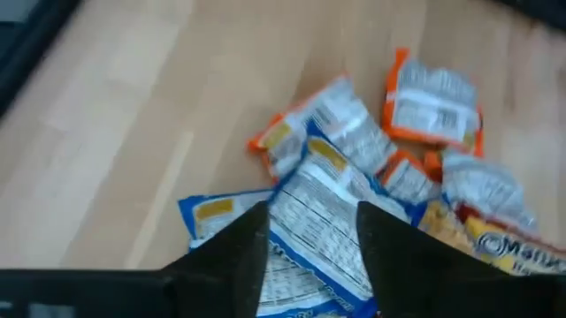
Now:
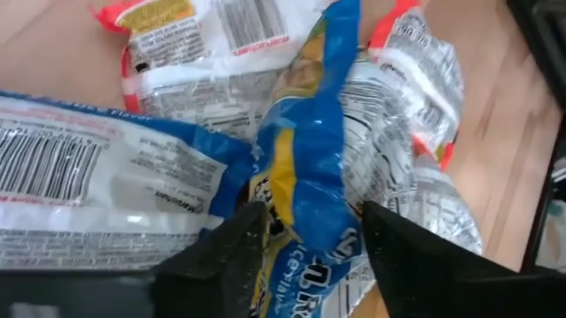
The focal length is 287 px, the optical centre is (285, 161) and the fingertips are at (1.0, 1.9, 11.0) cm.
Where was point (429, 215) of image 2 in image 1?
[462, 185]
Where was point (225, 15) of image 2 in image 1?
[305, 124]
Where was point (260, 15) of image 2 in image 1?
[321, 117]
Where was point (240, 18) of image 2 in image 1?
[313, 122]
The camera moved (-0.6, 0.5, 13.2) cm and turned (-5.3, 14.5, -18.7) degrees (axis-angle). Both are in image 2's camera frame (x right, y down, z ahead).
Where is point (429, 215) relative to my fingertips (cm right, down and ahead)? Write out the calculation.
Match in image 1: (462, 185)
Lens distortion: small
Without the rotation = (462, 185) rotated by (5.3, -14.5, 18.7) degrees = (363, 196)
Disparity in x = 363 - 429 = -66 px
Pixels from centre = 363 - 285 = 78 px
Depth = (focal length * move right - pixels from centre * move ahead) / disparity = (287 * (-0.6) - 78 * 13.2) / (-66) = (-172.2 - 1029.6) / (-66) = -1201.8 / (-66) = 18.2 cm
Right of the camera = (x - centre x) * depth / focal length = (429 - 285) * 18.2 / 287 = 9.1 cm
Down from the camera = (y - centre y) * depth / focal length = (215 - 161) * 18.2 / 287 = 3.4 cm
From the fingertips = (right, down, depth) - fingertips = (9.1, 3.4, 18.2) - (1.0, 1.9, 11.0) = (8.1, 1.5, 7.2) cm
Between the fingers? no
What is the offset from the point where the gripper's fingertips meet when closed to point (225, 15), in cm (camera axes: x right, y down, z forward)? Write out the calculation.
Match in image 1: (305, 124)
Lens distortion: small
Without the rotation = (305, 124) rotated by (5.3, -14.5, 18.7) degrees = (248, 93)
Disparity in y = 93 - 15 = 78 px
Pixels from centre = 93 - 161 = -68 px
Depth = (focal length * move down - pixels from centre * move ahead) / disparity = (287 * 0.5 - (-68) * 13.2) / 78 = (143.5 - (-897.6)) / 78 = 1041.1 / 78 = 13.3 cm
Right of the camera = (x - centre x) * depth / focal length = (225 - 285) * 13.3 / 287 = -2.8 cm
Down from the camera = (y - centre y) * depth / focal length = (15 - 161) * 13.3 / 287 = -6.8 cm
From the fingertips = (right, down, depth) - fingertips = (-2.8, -6.8, 13.3) - (1.0, 1.9, 11.0) = (-3.8, -8.7, 2.3) cm
Between the fingers? no
